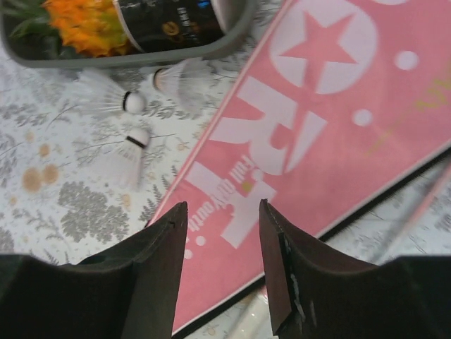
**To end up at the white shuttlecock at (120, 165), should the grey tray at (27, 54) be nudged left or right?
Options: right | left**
right

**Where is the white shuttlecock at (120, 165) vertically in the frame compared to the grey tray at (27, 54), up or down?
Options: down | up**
down

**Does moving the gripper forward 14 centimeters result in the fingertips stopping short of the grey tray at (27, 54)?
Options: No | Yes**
Yes

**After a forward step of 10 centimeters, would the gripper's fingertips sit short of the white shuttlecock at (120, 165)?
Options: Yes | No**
Yes

